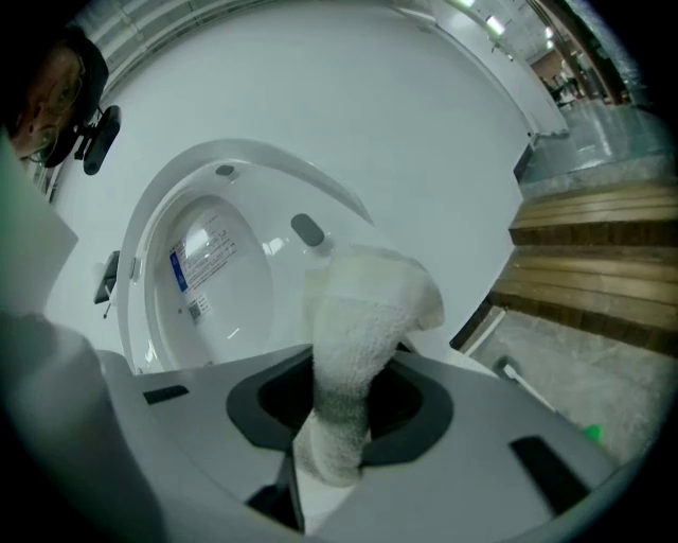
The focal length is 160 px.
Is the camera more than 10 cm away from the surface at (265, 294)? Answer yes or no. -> Yes
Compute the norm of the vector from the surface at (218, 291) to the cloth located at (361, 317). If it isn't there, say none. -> 23.5 cm
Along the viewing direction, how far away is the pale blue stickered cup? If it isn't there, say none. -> none
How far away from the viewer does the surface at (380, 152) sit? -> 43.6 cm
